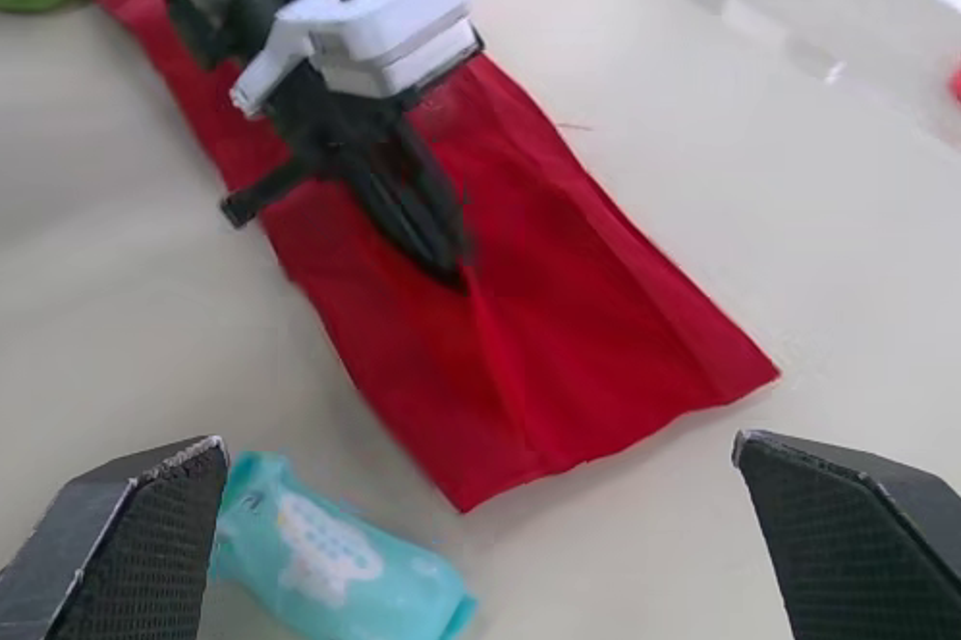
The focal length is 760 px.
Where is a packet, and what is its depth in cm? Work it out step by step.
Position in the image: (340, 581)
Edge pixels: (302, 635), (370, 525)
Size in the image = sqrt((370 - 302)^2 + (635 - 525)^2) = 129 px
True size ≈ 4.1 cm
Distance from the camera = focal length * true size / size in the image = 760 * 4.1 / 129 = 24.2 cm
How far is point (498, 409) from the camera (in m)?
0.299
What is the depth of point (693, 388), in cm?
32.4
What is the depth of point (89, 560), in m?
0.065
